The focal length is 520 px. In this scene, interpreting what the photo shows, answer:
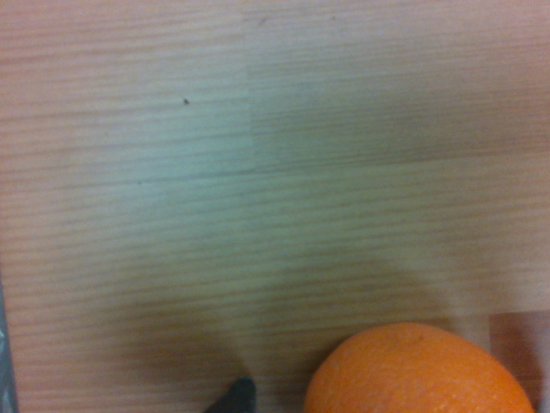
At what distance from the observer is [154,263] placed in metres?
0.13

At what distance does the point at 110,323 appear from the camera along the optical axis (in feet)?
0.43

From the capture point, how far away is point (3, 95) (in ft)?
0.41

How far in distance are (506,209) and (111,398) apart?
0.11 m

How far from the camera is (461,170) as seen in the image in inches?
5.30

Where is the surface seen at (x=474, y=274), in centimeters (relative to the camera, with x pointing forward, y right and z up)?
(13.7, 5.2, -1.9)

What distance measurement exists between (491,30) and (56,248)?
0.12m

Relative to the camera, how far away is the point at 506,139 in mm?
135

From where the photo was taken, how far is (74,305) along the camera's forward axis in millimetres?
132

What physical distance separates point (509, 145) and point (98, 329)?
0.11m

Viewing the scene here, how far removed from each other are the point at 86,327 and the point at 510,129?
4.68 inches

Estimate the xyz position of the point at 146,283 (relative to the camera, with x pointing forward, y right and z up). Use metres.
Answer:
(0.132, -0.033, -0.021)

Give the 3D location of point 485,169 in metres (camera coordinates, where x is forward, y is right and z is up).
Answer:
(0.135, 0.054, 0.008)

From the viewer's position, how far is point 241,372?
0.442 feet

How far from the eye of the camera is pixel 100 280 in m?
0.13

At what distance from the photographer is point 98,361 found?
13.3cm
